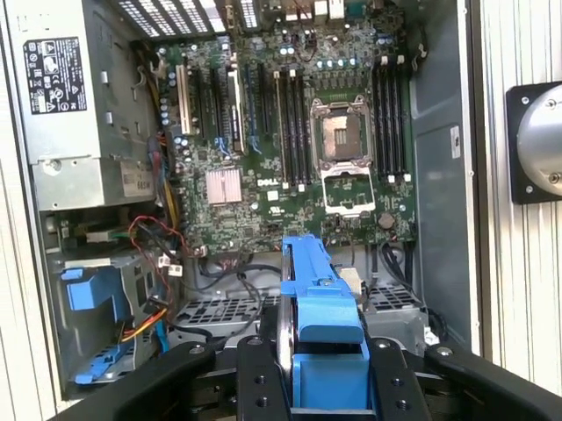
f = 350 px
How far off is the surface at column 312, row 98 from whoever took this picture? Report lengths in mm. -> around 451 mm
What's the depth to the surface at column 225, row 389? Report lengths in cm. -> around 10.4 cm
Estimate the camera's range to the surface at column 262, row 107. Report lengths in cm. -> around 44.6 cm
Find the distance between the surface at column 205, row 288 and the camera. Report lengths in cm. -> around 45.5 cm
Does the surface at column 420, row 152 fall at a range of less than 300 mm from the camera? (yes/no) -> no
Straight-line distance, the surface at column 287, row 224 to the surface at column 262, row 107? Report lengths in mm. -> around 156 mm
